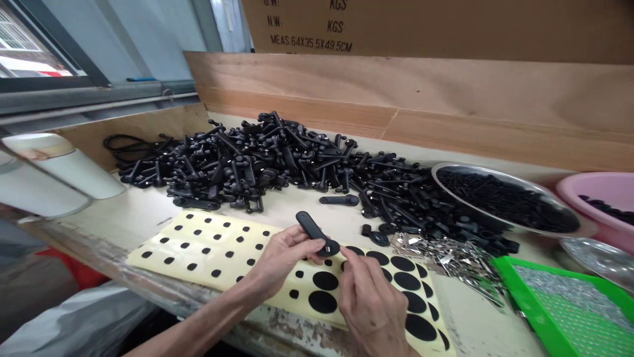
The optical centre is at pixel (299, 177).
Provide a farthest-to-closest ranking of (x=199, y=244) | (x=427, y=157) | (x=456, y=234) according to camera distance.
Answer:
1. (x=427, y=157)
2. (x=456, y=234)
3. (x=199, y=244)

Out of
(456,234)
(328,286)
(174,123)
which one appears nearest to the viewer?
(328,286)

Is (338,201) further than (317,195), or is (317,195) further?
(317,195)

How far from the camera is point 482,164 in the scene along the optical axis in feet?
1.526

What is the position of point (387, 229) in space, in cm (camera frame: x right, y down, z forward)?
(19.2, 14.9, 33.6)

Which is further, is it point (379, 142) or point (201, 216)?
point (379, 142)

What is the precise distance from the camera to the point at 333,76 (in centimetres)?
41.5

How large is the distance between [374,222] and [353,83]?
0.475 meters

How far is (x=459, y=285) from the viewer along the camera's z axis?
258mm

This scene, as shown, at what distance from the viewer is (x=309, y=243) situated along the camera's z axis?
8.80 inches

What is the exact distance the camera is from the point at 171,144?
540mm

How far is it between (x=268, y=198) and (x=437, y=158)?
55.9 centimetres

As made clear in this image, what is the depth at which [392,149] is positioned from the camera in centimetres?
50.4

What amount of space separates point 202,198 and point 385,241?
1.360 ft

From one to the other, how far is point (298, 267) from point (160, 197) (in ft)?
1.295

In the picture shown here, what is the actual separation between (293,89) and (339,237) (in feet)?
1.825

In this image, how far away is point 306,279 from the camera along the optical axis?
246 mm

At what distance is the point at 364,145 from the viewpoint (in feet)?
1.723

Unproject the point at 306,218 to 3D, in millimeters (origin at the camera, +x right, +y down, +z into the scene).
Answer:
(12, 91, 261)

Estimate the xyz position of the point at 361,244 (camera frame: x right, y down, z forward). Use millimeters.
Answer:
(124, 177, 309)

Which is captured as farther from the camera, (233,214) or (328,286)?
(233,214)

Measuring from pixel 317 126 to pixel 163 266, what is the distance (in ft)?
1.902

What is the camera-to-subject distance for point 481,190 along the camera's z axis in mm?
432
